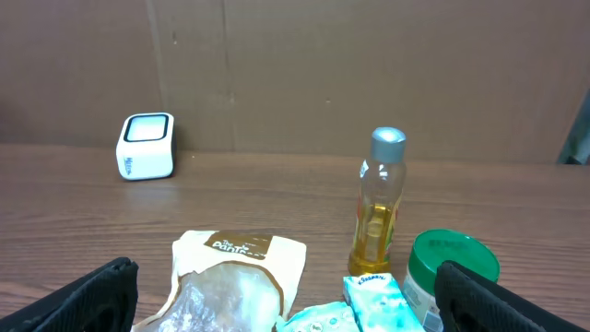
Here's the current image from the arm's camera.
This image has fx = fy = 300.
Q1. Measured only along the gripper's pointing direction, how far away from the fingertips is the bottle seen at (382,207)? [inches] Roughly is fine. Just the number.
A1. 7

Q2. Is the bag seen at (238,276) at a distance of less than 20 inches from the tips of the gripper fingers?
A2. Yes

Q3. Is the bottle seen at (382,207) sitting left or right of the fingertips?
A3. right

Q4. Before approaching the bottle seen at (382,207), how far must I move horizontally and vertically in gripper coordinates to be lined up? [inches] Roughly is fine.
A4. right 3, down 3

